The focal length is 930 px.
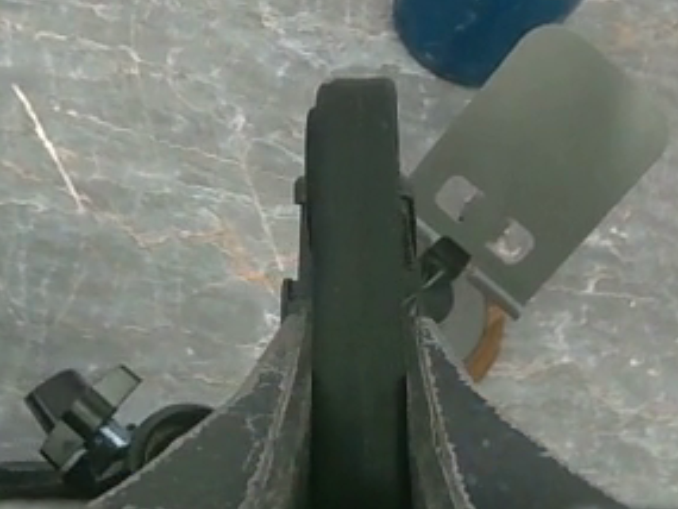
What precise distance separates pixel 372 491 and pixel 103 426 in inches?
3.48

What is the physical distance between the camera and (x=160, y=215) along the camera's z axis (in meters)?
0.407

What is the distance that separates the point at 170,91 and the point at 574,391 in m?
0.236

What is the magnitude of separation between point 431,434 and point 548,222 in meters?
0.271

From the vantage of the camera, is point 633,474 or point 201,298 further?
point 633,474

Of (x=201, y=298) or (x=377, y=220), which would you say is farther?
(x=201, y=298)

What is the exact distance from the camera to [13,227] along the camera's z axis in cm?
38.3

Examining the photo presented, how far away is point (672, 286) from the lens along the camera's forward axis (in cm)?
48.6

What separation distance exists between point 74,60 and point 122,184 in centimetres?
6.7

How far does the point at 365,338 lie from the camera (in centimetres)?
12.9

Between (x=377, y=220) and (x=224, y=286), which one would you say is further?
(x=224, y=286)

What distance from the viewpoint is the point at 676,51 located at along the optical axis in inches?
22.70

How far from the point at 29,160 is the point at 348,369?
308mm

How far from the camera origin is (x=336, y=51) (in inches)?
19.01

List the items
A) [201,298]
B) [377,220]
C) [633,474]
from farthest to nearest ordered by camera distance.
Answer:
[633,474] → [201,298] → [377,220]

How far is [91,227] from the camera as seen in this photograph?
1.294 ft

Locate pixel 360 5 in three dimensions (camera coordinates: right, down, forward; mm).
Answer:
(12, -136, 503)

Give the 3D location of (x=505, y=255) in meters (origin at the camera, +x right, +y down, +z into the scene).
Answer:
(0.066, 0.000, 0.366)

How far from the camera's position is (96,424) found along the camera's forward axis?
0.191 m

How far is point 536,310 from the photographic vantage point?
45.0 cm

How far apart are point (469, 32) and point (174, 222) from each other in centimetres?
17.6

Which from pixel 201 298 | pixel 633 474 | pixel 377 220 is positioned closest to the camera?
pixel 377 220

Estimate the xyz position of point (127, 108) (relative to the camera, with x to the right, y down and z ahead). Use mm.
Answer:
(-96, -67, 426)
